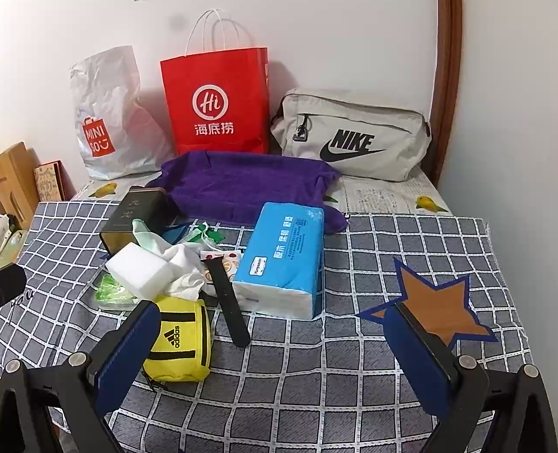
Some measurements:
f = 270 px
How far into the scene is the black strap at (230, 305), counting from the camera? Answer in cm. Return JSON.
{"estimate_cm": 30.0}
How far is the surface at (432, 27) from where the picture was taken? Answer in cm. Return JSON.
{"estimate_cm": 48.6}
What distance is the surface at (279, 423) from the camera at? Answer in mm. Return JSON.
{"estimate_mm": 193}
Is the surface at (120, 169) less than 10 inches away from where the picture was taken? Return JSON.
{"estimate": false}
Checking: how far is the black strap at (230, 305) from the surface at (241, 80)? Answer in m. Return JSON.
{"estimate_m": 0.453}
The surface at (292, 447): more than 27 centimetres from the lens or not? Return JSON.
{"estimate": false}
